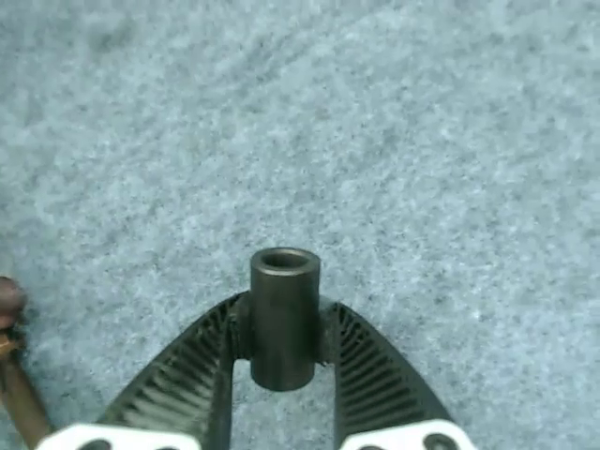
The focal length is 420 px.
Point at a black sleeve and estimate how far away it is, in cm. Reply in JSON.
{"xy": [283, 300], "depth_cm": 10.4}
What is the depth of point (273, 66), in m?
0.142
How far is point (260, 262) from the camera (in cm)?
10.7
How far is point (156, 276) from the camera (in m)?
0.149
